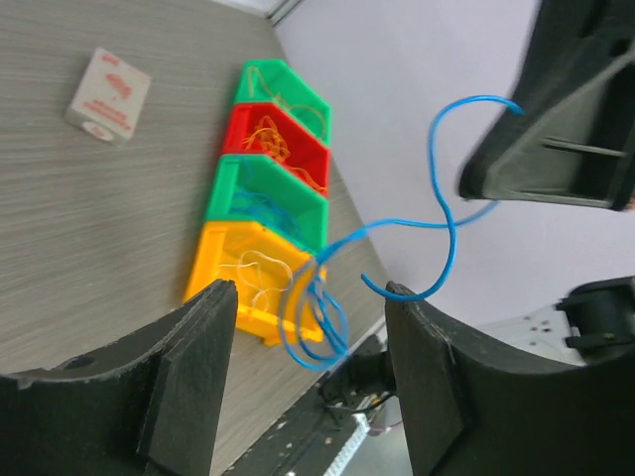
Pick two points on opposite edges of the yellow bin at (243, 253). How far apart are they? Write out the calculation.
True size ~ 12.9 cm
Opposite edges: (237, 327), (264, 229)
Size in the image = sqrt((264 - 237)**2 + (327 - 229)**2) = 102 px
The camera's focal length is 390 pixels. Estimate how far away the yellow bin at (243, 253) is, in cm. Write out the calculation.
Depth = focal length * true size / size in the image = 390 * 12.9 / 102 = 49.3 cm
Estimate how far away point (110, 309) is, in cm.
40.5
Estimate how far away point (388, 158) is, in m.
0.860
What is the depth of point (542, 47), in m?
0.169
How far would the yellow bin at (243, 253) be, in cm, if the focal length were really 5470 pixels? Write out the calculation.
Depth = focal length * true size / size in the image = 5470 * 12.9 / 102 = 691.8 cm
